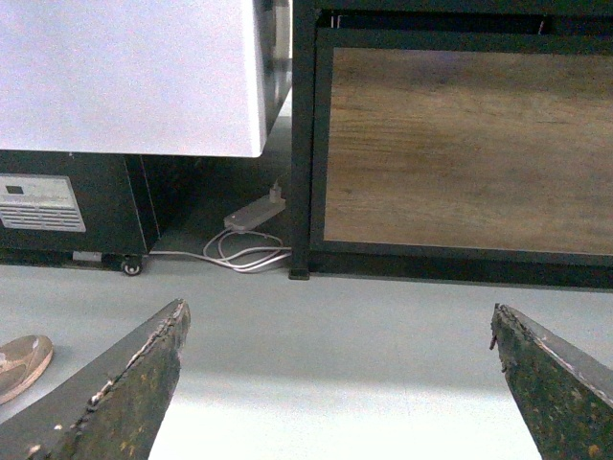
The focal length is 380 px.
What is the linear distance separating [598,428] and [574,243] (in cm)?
95.7

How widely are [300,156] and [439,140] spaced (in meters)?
0.270

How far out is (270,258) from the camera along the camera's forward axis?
3.229 feet

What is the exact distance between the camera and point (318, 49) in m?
0.666

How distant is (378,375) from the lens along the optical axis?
2.417 feet

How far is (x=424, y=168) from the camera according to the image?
0.761m

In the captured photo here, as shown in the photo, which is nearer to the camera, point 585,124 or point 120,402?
point 120,402

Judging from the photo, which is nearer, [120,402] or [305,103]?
[120,402]

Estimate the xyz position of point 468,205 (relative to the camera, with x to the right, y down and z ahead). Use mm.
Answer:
(342, -60, 799)

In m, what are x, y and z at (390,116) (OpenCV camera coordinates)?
(0.158, -0.220, 0.714)

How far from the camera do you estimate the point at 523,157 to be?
740mm

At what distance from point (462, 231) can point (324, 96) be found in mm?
416

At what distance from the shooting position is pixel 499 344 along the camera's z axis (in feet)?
0.321

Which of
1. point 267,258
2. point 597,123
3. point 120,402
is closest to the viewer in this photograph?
point 120,402

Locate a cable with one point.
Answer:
(244, 253)

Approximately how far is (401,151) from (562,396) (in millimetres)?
712

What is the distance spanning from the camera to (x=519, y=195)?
0.783m

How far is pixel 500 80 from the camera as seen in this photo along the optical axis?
2.203 feet
